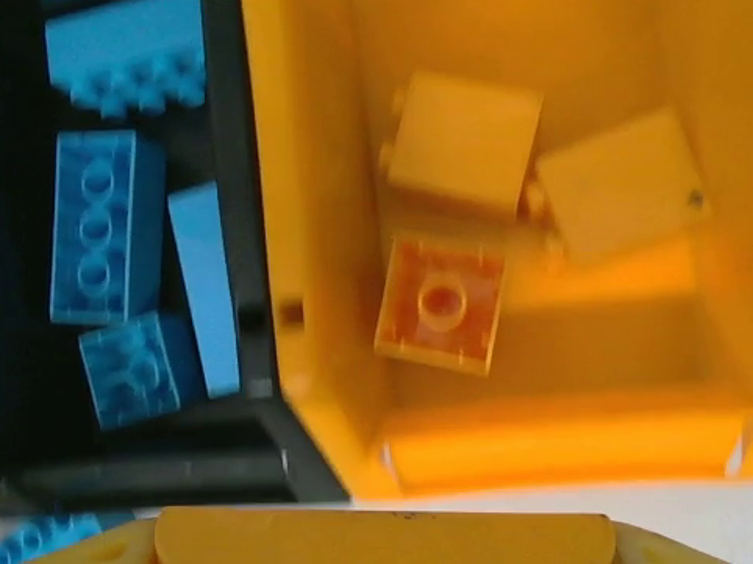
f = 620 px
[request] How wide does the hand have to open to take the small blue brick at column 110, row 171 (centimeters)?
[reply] I'd estimate 3.5 centimeters.
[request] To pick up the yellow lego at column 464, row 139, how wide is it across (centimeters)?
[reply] Best guess: 3.9 centimeters.
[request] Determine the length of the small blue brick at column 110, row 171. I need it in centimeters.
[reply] Roughly 6.6 centimeters at its longest.
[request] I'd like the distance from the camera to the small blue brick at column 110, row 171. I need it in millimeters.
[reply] It's 212 millimeters away.
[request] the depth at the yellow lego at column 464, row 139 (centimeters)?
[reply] Depth: 17.5 centimeters.
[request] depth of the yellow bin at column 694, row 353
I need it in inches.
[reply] That's 7.5 inches.
